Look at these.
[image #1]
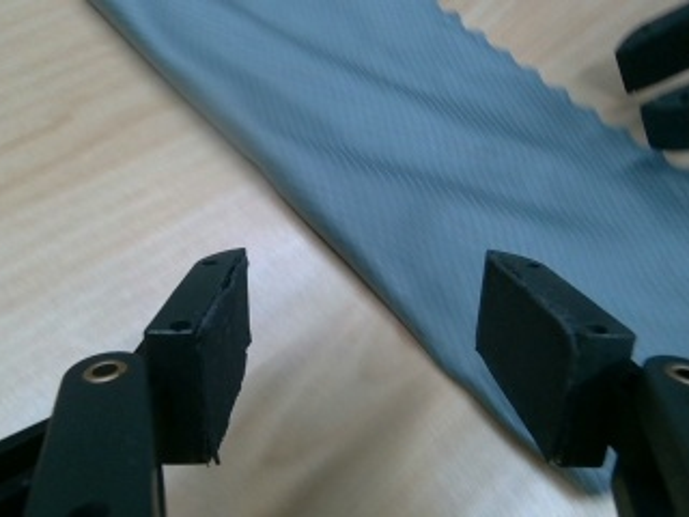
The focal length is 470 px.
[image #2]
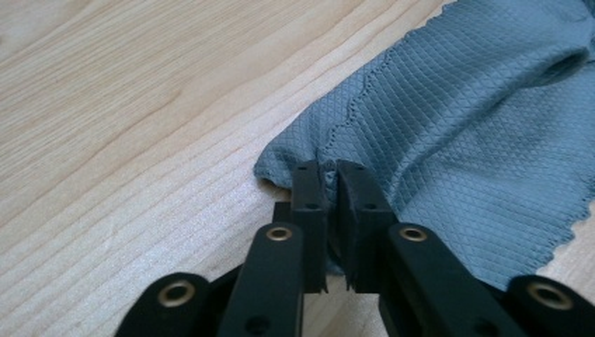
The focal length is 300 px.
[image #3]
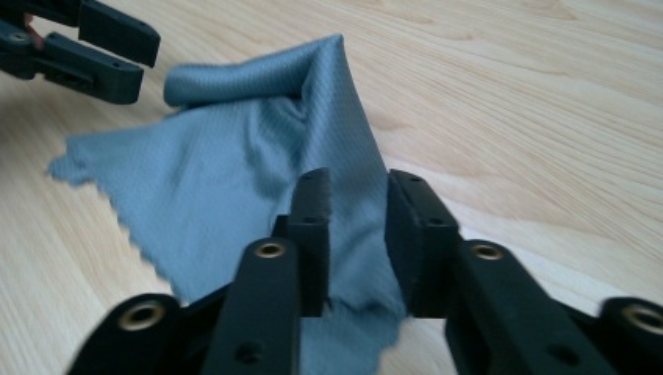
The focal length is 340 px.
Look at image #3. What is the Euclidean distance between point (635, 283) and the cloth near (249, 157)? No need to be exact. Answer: The distance is about 19cm.
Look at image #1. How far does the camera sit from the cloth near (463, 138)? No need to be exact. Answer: Maybe 17cm.
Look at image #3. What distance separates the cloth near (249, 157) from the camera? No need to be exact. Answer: Approximately 19cm.
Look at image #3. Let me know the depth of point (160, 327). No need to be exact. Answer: Looks like 6cm.
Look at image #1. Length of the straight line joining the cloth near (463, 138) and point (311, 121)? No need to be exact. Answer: The distance is about 5cm.
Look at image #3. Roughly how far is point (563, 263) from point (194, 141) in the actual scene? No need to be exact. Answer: Looks like 20cm.
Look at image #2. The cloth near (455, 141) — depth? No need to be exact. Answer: It's 11cm away.
